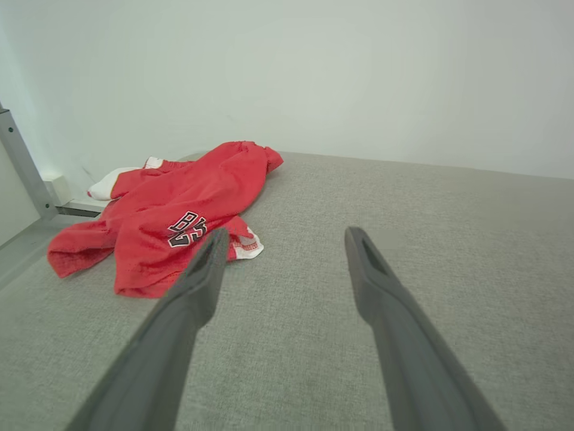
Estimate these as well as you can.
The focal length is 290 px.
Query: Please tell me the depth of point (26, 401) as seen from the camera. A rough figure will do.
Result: The depth is 17 centimetres.
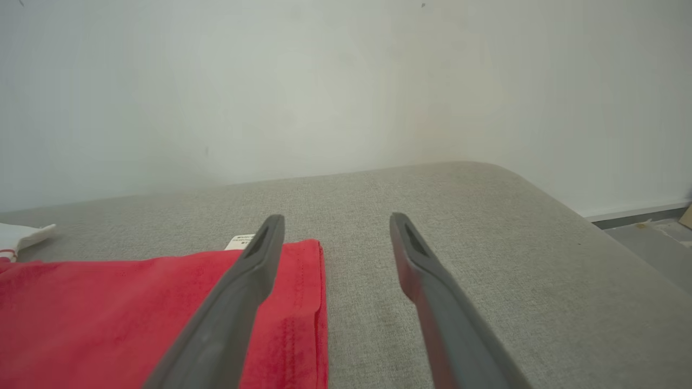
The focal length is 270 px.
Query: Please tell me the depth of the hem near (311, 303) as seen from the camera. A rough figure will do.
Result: The depth is 17 centimetres.
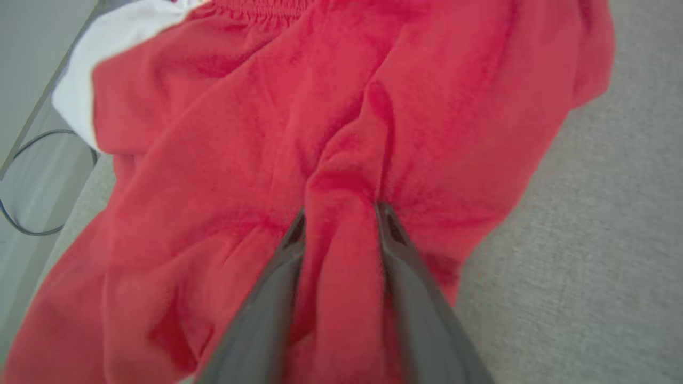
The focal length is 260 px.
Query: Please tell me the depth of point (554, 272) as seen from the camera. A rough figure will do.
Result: The depth is 9 centimetres.
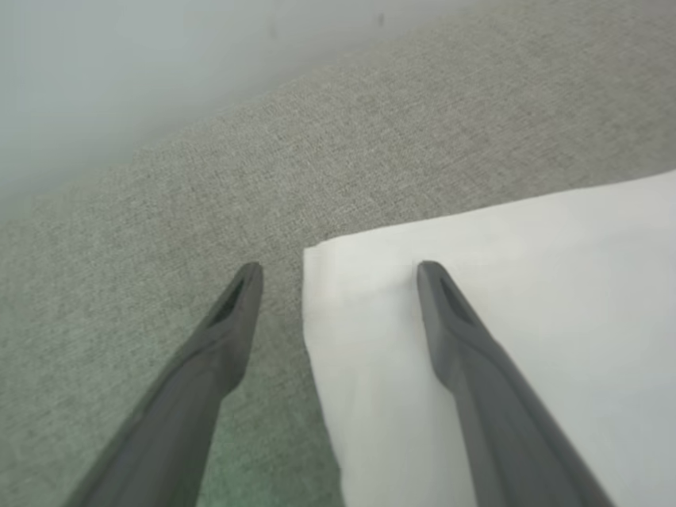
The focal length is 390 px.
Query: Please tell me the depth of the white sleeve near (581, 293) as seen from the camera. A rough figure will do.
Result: The depth is 11 centimetres.
